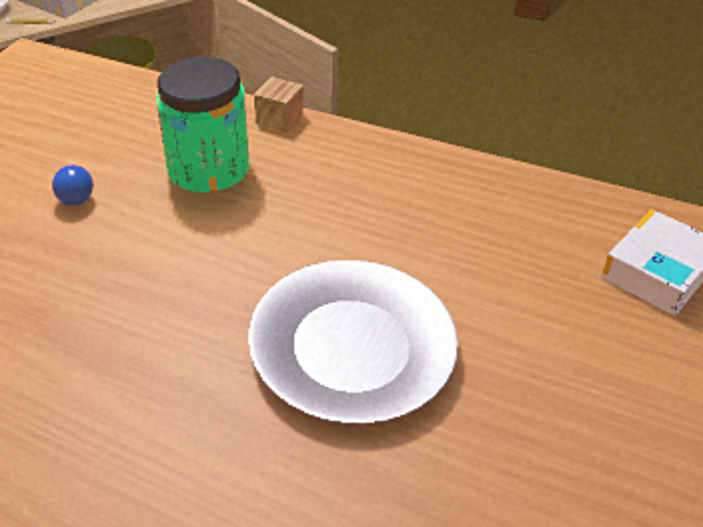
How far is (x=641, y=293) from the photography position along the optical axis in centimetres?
70.2

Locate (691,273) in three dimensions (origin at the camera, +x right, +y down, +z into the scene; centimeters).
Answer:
(26.7, 0.6, 68.8)

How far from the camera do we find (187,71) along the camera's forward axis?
74.0cm

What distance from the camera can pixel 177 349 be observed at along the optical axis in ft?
2.135

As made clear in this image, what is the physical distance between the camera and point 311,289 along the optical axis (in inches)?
27.02

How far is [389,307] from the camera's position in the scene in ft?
2.239

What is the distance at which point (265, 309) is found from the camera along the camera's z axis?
2.177ft

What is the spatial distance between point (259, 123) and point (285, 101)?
0.157ft

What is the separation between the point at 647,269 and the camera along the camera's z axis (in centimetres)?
69.0

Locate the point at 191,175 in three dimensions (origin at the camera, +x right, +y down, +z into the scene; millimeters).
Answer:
(-153, -84, 764)

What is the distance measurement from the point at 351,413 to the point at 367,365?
0.177 ft

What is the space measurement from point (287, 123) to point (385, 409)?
365 mm

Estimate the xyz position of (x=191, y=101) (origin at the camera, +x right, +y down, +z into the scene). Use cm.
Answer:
(-14.3, -14.4, 70.7)

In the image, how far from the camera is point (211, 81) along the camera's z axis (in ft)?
2.390

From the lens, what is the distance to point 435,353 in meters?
0.643

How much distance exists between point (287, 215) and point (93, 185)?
191 millimetres
